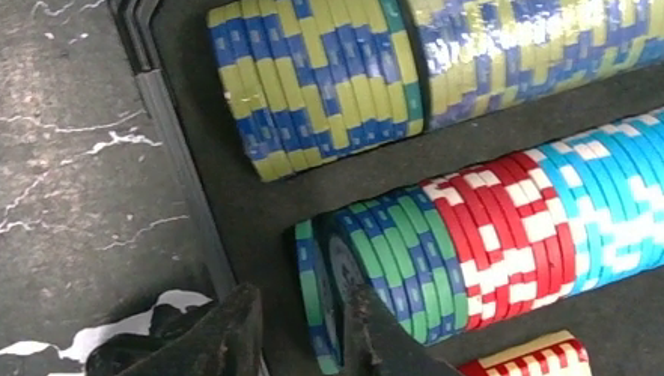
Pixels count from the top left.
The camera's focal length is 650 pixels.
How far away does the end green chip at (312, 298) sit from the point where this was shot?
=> About 15.2 centimetres
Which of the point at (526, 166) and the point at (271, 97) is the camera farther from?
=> The point at (526, 166)
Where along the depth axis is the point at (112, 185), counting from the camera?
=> About 19.4 centimetres
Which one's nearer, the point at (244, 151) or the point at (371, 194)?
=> The point at (244, 151)
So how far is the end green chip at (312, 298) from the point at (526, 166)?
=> About 5.9 centimetres
